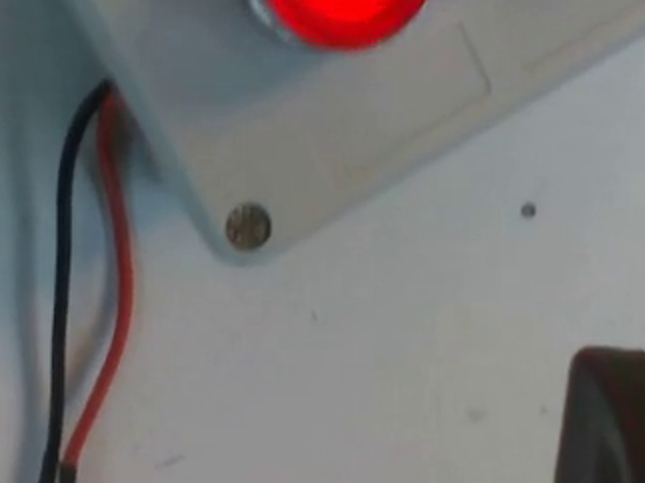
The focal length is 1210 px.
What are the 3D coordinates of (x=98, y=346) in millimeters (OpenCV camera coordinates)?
(-46, 22, 249)

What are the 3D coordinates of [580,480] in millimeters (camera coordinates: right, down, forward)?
(23, 22, 115)

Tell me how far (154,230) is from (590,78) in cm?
9.7

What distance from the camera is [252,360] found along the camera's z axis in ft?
0.84

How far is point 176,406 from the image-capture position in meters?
0.26

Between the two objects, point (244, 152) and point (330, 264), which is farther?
point (330, 264)

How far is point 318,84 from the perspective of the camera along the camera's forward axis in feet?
0.59

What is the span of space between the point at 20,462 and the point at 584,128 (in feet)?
0.45

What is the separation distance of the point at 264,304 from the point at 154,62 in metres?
0.09

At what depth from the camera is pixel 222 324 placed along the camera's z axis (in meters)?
0.25

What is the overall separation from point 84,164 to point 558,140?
10.0 centimetres

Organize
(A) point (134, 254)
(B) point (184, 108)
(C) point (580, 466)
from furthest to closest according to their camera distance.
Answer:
(A) point (134, 254), (B) point (184, 108), (C) point (580, 466)

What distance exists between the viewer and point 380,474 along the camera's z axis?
0.27 metres

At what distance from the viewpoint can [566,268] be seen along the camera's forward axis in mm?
268

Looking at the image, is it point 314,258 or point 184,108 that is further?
point 314,258

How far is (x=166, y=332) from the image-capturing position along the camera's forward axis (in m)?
0.25

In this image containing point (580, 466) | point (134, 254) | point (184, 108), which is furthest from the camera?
point (134, 254)

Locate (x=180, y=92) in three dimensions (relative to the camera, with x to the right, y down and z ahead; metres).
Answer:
(-0.021, -0.022, 0.175)

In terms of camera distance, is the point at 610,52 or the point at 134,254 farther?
the point at 134,254

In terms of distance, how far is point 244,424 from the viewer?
0.26 metres

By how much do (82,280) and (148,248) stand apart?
0.01 m

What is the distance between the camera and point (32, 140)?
0.24 metres

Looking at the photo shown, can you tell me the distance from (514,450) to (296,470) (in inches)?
1.91
